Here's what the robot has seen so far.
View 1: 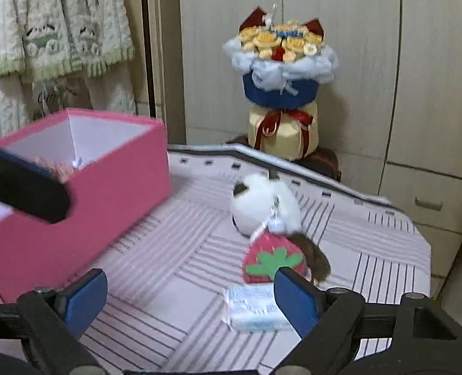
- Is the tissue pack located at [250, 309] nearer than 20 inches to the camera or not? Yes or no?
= Yes
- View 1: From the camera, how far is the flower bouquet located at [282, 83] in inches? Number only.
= 30.4
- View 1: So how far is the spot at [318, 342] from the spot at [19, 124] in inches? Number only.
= 49.5
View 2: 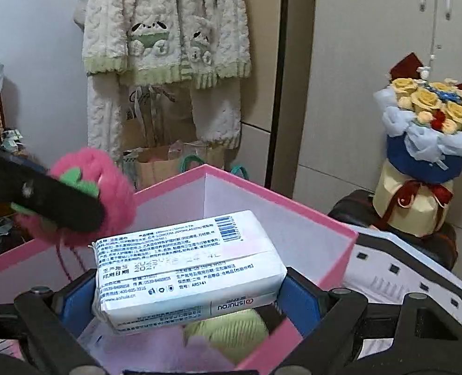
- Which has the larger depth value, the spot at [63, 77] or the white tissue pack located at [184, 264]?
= spot at [63, 77]
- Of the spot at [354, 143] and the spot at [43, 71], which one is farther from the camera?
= spot at [43, 71]
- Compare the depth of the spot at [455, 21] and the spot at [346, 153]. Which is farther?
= spot at [346, 153]
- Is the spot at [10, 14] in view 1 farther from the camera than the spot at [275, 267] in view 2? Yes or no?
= Yes
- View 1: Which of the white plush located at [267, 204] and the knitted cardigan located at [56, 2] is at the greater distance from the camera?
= knitted cardigan
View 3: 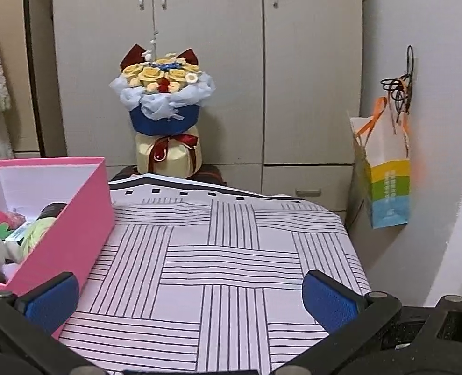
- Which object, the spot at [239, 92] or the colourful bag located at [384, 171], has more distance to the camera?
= spot at [239, 92]
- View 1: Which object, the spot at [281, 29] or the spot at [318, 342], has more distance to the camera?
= spot at [281, 29]
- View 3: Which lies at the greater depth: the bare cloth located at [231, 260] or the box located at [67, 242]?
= bare cloth
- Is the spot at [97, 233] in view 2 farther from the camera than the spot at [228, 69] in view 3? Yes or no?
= No
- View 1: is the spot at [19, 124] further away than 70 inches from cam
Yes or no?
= No
